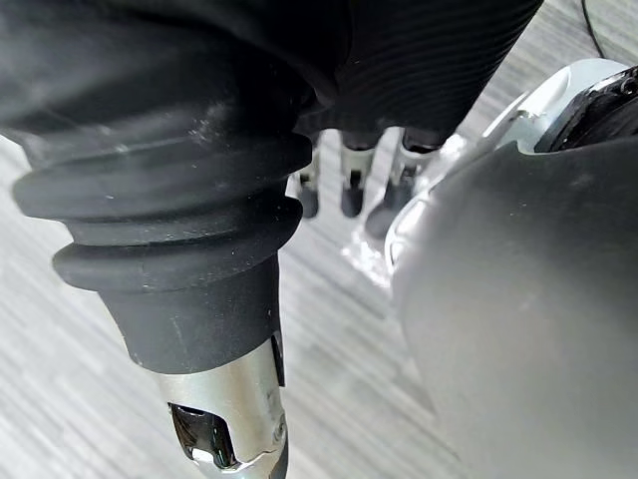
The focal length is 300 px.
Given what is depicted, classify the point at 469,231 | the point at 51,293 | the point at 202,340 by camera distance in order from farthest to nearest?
1. the point at 51,293
2. the point at 469,231
3. the point at 202,340

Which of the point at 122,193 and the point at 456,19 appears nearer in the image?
the point at 122,193

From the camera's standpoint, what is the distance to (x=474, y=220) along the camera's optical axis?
11.9 cm

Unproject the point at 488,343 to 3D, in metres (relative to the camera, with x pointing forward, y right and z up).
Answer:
(0.103, 0.061, -0.032)

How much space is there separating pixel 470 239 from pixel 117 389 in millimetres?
916

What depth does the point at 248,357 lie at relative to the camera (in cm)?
7.5

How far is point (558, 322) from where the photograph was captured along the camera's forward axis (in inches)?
3.28

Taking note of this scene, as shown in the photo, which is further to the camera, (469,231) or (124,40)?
(469,231)

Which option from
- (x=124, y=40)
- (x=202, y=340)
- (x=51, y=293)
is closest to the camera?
(x=124, y=40)

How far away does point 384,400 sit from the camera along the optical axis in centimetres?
62.6

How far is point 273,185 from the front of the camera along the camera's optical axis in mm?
66

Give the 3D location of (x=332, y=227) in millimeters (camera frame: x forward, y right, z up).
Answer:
(594, 43, 49)

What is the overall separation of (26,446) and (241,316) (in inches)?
49.43

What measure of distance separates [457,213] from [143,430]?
3.048 ft

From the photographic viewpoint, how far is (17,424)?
84.8 cm

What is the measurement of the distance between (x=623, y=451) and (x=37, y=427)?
1223mm

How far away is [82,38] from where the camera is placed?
3.9 centimetres

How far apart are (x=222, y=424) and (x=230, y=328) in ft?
0.094

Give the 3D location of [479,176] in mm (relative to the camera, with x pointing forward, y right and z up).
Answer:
(122, 69, 31)

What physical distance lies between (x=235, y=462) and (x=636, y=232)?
0.115m

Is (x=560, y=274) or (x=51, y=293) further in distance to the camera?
(x=51, y=293)

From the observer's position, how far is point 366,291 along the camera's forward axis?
1.971 ft

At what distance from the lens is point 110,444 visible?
31.15 inches
